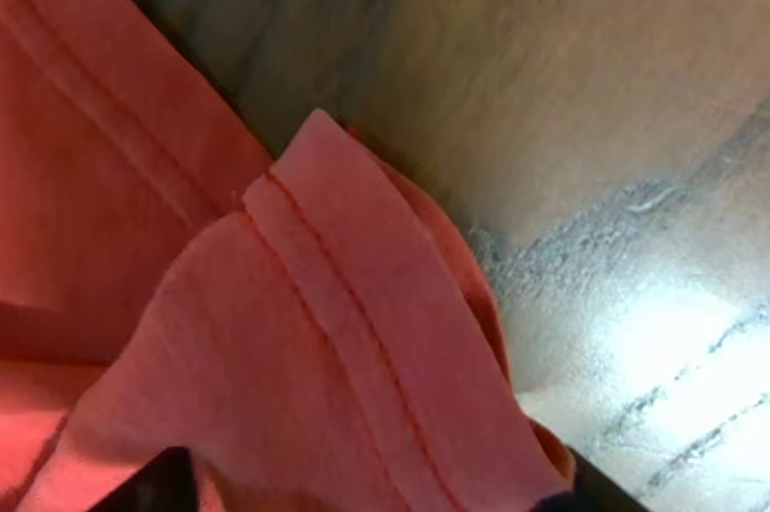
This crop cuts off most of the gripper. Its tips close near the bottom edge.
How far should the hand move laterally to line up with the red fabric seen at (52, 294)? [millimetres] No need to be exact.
left by 57

